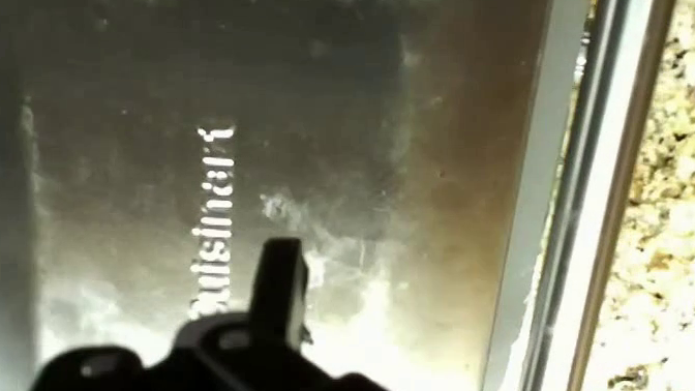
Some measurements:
Depth of the spot at pixel 332,309 from the viewer? A rough figure will do. Say it as you would aloud.
=> Two hundred eighty-two millimetres.
Could you estimate how far the spot at pixel 459,250 is from the camera? A rough figure will do. Say it as you would aloud.
=> Two hundred eighty-three millimetres.
From this vantage point, how far off is the spot at pixel 427,16? A rough figure will do. Say it as you would aloud.
=> Two hundred forty-six millimetres.
camera to the spot at pixel 505,347 distance pls
A rough figure will do. Say it as you would aloud.
=> Three hundred seventeen millimetres.
distance from camera to the spot at pixel 311,58? A rough figure will do. Say it as you would aloud.
=> Two hundred forty-eight millimetres.
Does the spot at pixel 178,120 sit beyond the 520 millimetres mark from the camera? Return a boolean.
=> False
How far away does the spot at pixel 364,223 sit from the point where this was shot? A rough figure will do. Say it as you would aloud.
=> Two hundred sixty-nine millimetres.
